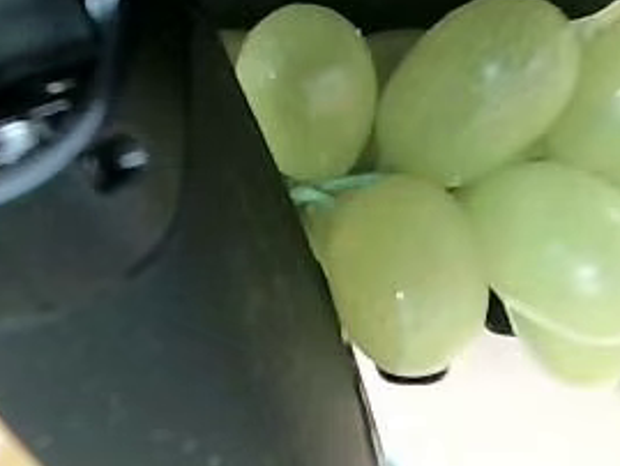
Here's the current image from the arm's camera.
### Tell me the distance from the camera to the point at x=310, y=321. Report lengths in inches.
3.2

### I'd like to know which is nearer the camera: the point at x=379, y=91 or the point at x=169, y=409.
point at x=169, y=409

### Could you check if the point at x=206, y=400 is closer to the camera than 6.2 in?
yep

